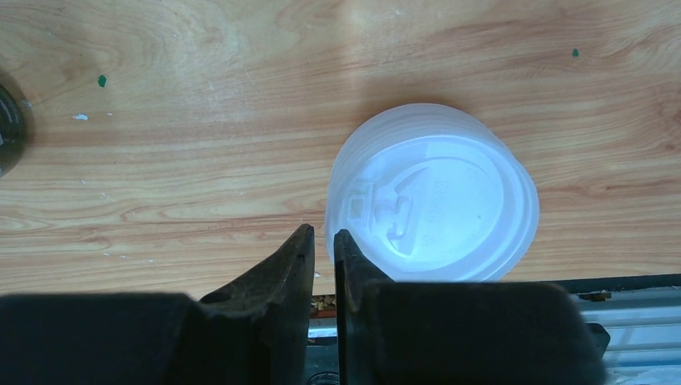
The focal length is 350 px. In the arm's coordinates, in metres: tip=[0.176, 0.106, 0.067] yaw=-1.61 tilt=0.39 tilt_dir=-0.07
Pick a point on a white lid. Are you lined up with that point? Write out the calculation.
White lid: pixel (434, 200)
Spot straight below the gripper: (326, 177)
Offset right in the image: about 0.050 m
Offset up in the image: about 0.009 m, after correcting for the viewing angle (in raw pixels, the point is below the landing spot)
Image right, in the arm's axes = (cos(yaw), sin(yaw)) = (cos(-1.61), sin(-1.61)) = (-0.039, -0.999)
Image up, in the arm's axes = (-sin(yaw), cos(yaw)) = (0.999, -0.039)
Move = offset right * image right + offset up * image up = 0.050 * (-0.039, -0.999) + 0.009 * (0.999, -0.039) = (0.007, -0.050) m
Goal = tip + move = (0.176, 0.106) + (0.007, -0.050) = (0.183, 0.056) m
Length of the move = sqrt(0.007^2 + (-0.050)^2) = 0.050 m
Lined up (within 0.02 m)? 0.050 >= 0.02, so no
